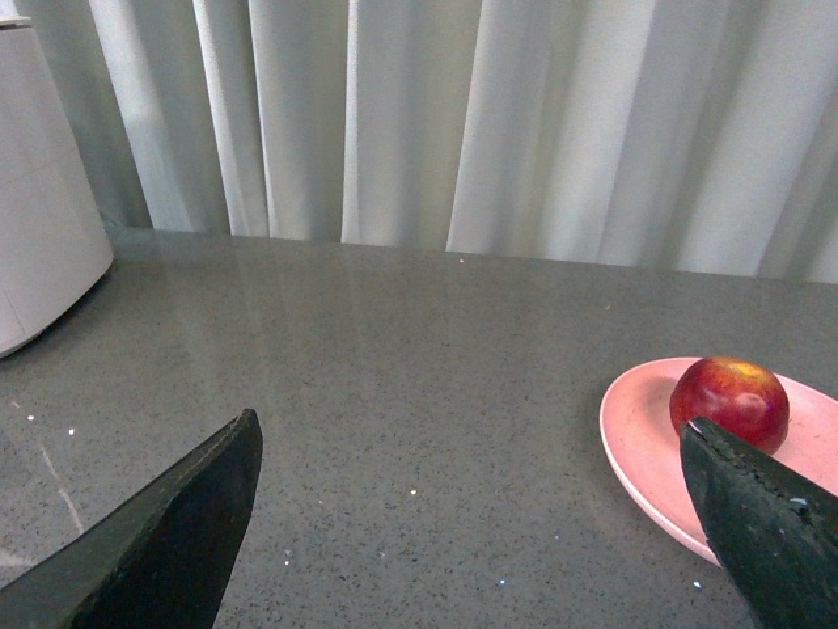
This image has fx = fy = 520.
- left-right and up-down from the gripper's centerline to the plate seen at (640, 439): 17.4 centimetres to the right; 22.7 centimetres down
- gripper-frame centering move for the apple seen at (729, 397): 22.1 centimetres to the right; 16.9 centimetres down
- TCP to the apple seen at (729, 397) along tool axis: 22.5 centimetres
